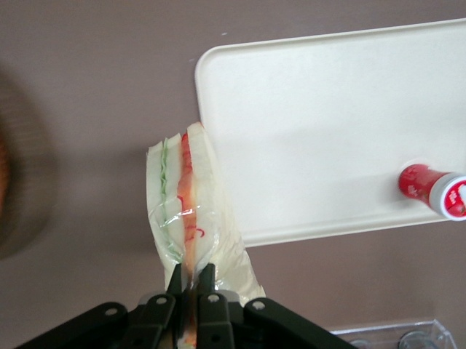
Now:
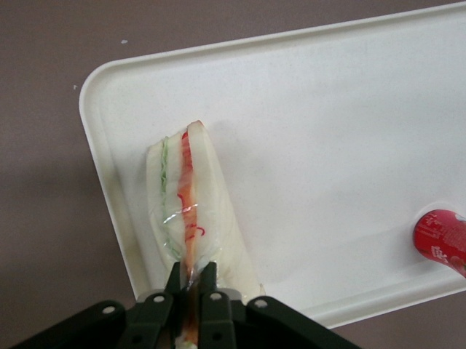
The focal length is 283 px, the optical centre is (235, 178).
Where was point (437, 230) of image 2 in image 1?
[414, 175]
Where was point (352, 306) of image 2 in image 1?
[350, 224]
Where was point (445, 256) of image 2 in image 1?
[416, 191]
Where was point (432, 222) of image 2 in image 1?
[412, 170]
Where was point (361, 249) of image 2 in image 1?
[361, 185]
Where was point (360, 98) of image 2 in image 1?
[371, 81]
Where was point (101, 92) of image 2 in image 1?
[207, 65]
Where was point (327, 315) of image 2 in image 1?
[332, 228]
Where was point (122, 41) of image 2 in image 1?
[223, 34]
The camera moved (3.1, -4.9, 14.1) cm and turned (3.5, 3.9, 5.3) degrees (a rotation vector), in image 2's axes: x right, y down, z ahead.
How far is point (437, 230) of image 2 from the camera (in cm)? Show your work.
Same point in image 1: (414, 175)
Lens distortion: small
Corrected for the turn = (414, 175) rotated by (-3.5, -3.9, -5.3) degrees = (388, 177)
Shift in y = 177 − 230 = -53 px
Pixels from centre = 177 − 178 = -1 px
Depth = (focal length × move down − pixels from centre × move ahead) ÷ shift = (283 × (-4.9) − (-1) × 14.1) ÷ (-53) = (-1386.7 − (-14.1)) ÷ (-53) = -1372.6 ÷ (-53) = 25.9 cm
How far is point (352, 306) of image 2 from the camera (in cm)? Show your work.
Same point in image 1: (350, 224)
Lens distortion: small
Corrected for the turn = (350, 224) rotated by (-3.5, -3.9, -5.3) degrees = (334, 231)
Shift in y = 231 − 306 = -75 px
Pixels from centre = 231 − 178 = 53 px
Depth = (focal length × move down − pixels from centre × move ahead) ÷ shift = (283 × (-4.9) − 53 × 14.1) ÷ (-75) = (-1386.7 − 747.3) ÷ (-75) = -2134 ÷ (-75) = 28.5 cm
